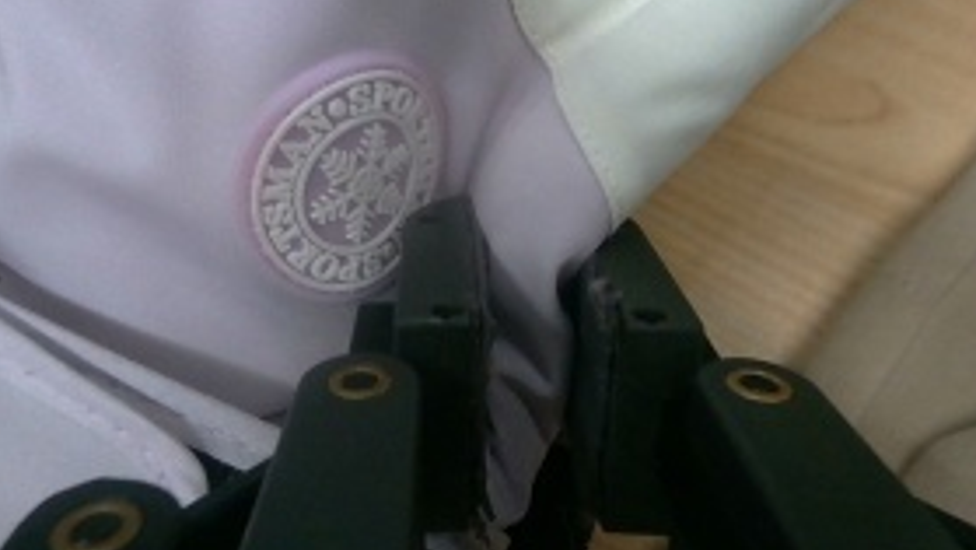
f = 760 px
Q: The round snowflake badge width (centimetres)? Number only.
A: 2.0
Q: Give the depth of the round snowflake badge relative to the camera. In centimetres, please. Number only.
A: 8.5
